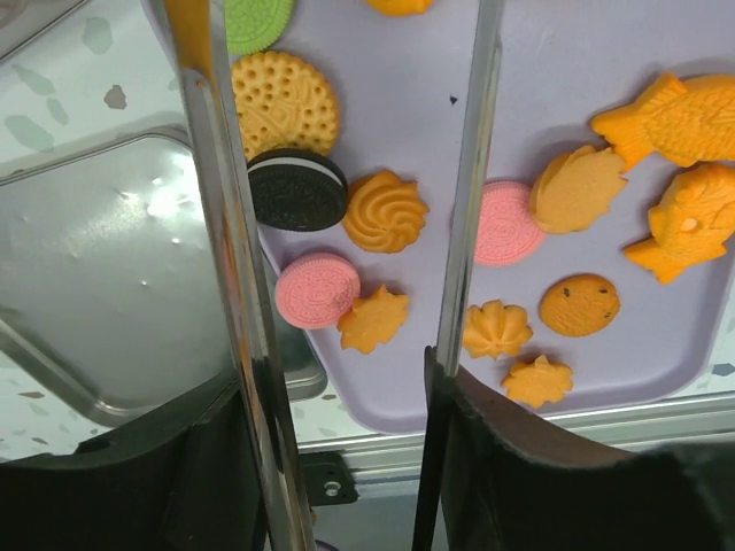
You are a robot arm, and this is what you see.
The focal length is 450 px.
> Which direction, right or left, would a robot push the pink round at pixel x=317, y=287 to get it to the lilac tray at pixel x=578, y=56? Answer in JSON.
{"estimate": "right"}
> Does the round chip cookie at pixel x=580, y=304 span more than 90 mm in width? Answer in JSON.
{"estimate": false}
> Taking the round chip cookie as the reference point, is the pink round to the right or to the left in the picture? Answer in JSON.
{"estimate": "left"}
